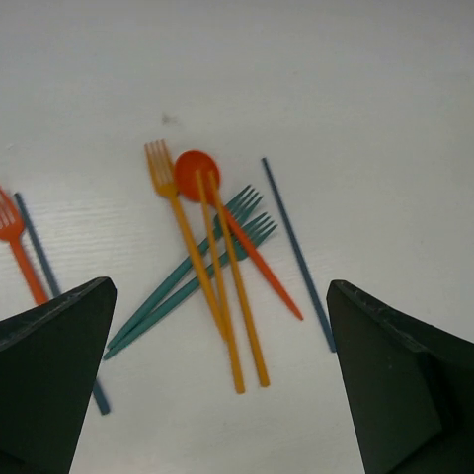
distance left right from fingers to the red-orange spoon? I need it in centimeters. left 3.1 cm
How far do I need to slide sideways to line up with the teal handle at (x=172, y=280)? I need it in centimeters. left 4.6 cm
How far forward until the jaws are level with the orange fork at (x=0, y=211)? I need it in centimeters. 12.6 cm
